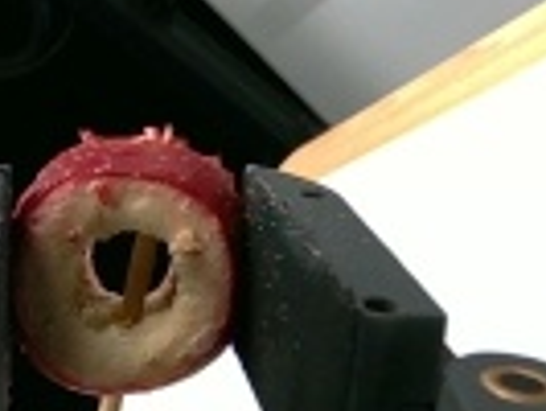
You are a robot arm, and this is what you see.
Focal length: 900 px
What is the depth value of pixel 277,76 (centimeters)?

It's about 159.0 cm away.

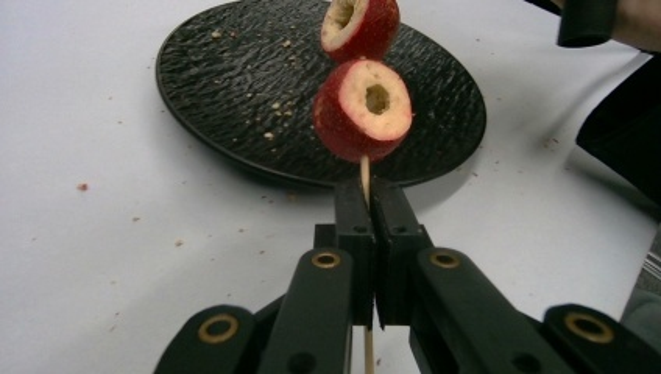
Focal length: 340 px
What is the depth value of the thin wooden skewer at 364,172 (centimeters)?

It's about 9.9 cm away.

